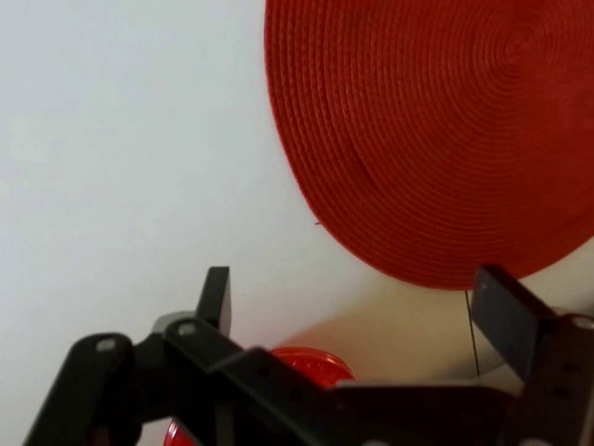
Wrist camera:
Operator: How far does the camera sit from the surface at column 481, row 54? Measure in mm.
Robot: 320 millimetres
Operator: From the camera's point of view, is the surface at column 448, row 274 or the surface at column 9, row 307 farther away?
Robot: the surface at column 448, row 274
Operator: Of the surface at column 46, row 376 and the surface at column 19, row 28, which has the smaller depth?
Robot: the surface at column 19, row 28
